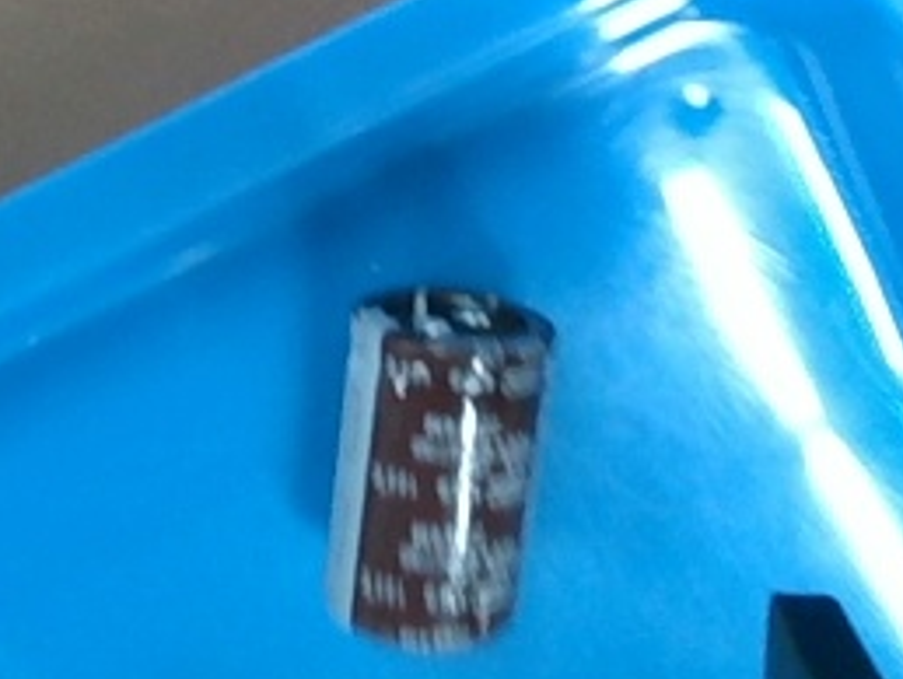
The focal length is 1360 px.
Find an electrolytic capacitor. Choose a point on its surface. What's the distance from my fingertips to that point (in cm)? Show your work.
Where the fingertips would meet: at (367, 667), depth ≈ 16.4 cm
Electrolytic capacitor: at (446, 365), depth ≈ 18.4 cm
Forward = object depth − fingertip depth = 18.4 − 16.4 = 2.0 cm
Right of the fingertips ≈ 1.0 cm
Down from the fingertips ≈ -3.4 cm
Total distance = √(forward² + right² + down²) = √(2.0² + 1.0² + (-3.4)²) = 4.1 cm
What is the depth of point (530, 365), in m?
0.189
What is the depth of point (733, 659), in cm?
22.4
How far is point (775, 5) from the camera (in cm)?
19.1
